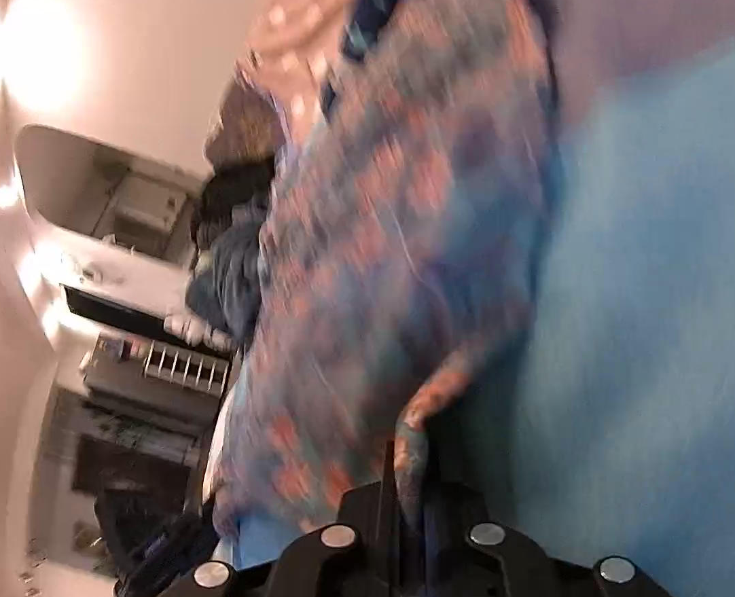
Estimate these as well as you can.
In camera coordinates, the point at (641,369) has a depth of 80 mm.
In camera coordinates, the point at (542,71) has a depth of 139 mm.
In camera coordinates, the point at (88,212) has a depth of 3310 mm.
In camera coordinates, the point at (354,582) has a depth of 67 mm.
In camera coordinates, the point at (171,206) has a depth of 3951 mm.
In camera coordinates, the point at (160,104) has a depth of 1699 mm.
